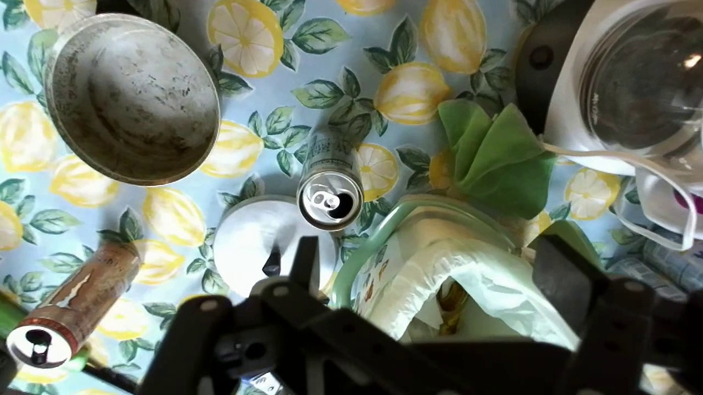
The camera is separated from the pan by 0.43 m.
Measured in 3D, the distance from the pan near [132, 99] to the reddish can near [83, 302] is 0.22 m.
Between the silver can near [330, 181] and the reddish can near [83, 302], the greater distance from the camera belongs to the reddish can.
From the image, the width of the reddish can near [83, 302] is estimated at 0.05 m.
